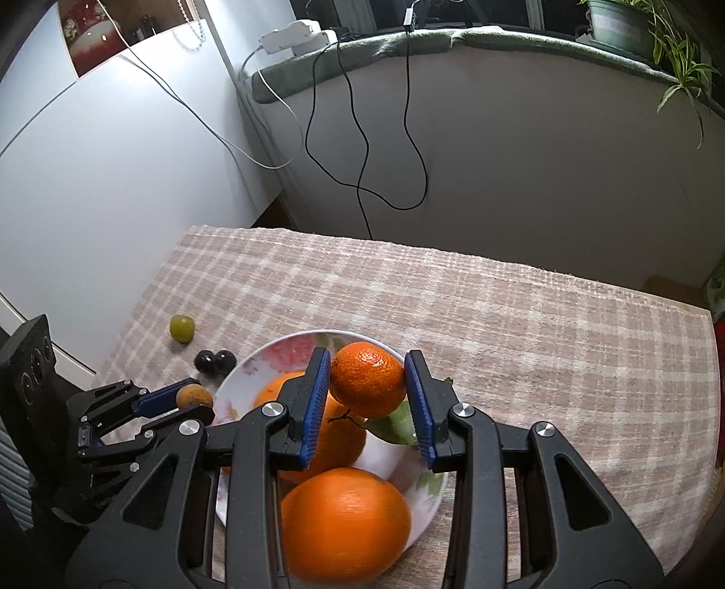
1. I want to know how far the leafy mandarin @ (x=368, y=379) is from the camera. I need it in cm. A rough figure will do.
Looks like 11 cm.
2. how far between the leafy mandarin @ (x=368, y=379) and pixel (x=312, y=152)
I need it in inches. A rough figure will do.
Looks like 21 in.
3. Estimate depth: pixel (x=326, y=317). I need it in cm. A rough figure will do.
The camera is 25 cm from pixel (x=326, y=317).
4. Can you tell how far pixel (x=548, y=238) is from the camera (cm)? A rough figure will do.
47 cm.
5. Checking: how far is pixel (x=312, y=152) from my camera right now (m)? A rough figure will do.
About 0.53 m.
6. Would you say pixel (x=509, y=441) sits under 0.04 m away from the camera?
no
